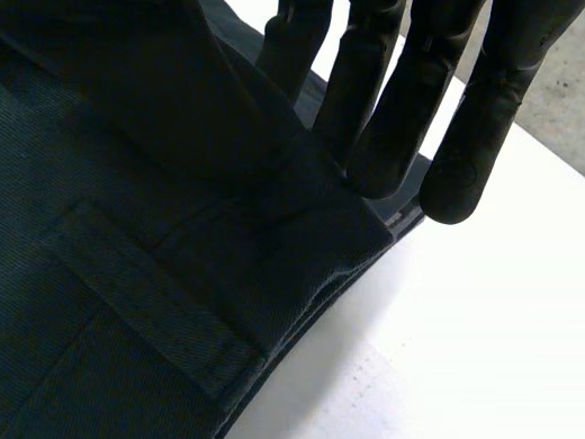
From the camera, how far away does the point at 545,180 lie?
19.60 inches

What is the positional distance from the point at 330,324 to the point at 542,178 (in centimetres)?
41.1

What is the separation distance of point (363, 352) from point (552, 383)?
127mm

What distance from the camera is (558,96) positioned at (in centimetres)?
58.5

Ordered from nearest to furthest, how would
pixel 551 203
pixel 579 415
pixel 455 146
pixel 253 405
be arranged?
pixel 455 146, pixel 253 405, pixel 579 415, pixel 551 203

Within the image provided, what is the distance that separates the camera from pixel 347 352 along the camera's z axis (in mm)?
202

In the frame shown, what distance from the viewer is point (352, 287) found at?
0.764ft

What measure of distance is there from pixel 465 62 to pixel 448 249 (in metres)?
0.46

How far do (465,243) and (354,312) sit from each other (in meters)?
0.13

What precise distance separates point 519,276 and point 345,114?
9.64 inches

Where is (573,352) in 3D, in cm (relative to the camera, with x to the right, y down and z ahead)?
(18.0, 8.6, 27.7)

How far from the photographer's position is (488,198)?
379 mm

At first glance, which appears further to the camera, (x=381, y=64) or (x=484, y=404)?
(x=484, y=404)

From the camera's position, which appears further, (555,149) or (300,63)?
(555,149)

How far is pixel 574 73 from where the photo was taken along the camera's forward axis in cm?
56.6

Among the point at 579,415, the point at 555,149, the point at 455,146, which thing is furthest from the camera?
the point at 555,149

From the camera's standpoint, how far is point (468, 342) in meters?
0.24

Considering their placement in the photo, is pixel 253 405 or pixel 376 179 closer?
pixel 376 179

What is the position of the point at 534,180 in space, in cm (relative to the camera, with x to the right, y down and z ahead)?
(27.0, -4.3, 48.0)

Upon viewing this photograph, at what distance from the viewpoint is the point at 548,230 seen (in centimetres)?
39.5

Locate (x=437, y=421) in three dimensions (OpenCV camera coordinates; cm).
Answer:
(6.5, 9.0, 19.6)

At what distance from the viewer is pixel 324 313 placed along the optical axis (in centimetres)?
21.3

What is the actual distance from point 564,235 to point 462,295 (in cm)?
20.8
